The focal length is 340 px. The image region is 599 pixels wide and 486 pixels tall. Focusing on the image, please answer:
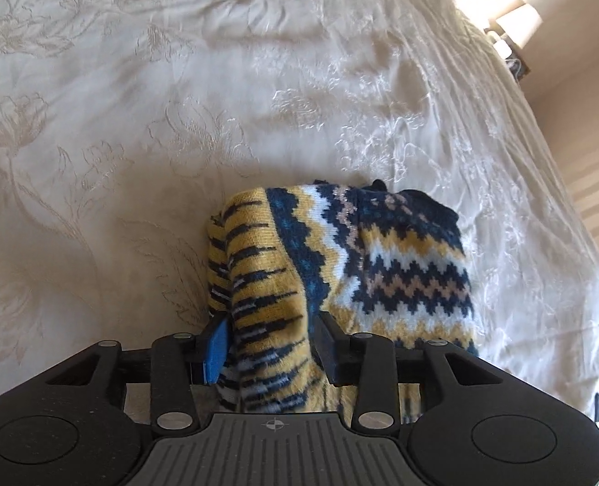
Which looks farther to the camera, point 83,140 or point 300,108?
point 300,108

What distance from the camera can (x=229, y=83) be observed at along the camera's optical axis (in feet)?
0.781

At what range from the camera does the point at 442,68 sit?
0.611 meters

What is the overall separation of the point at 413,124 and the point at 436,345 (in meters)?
0.356

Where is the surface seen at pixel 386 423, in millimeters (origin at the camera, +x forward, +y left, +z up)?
(61, -18, -37)

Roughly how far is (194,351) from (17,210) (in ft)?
0.407

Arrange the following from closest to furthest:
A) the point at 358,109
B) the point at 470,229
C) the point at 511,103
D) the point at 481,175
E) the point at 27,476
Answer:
the point at 27,476
the point at 358,109
the point at 470,229
the point at 481,175
the point at 511,103

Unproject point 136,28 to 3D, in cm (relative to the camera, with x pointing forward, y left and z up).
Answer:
(20.5, 12.4, 17.0)

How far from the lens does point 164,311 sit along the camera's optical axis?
0.535 ft

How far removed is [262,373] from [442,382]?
80 millimetres

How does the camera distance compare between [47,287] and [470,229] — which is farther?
[470,229]

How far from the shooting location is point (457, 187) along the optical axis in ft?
1.309

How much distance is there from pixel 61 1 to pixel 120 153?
0.168m

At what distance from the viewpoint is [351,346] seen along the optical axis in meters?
0.106

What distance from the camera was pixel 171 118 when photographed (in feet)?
0.652

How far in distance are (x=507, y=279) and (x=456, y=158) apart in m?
0.184

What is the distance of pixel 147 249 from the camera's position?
0.167 meters

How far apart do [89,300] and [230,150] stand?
13.1 centimetres

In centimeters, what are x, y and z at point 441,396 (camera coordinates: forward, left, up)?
(7.0, -3.4, -3.6)

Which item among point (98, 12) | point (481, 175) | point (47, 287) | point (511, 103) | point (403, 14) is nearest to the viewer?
point (47, 287)

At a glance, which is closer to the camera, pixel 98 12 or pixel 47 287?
pixel 47 287

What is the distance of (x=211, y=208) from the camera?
198mm

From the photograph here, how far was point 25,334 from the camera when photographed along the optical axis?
116 mm
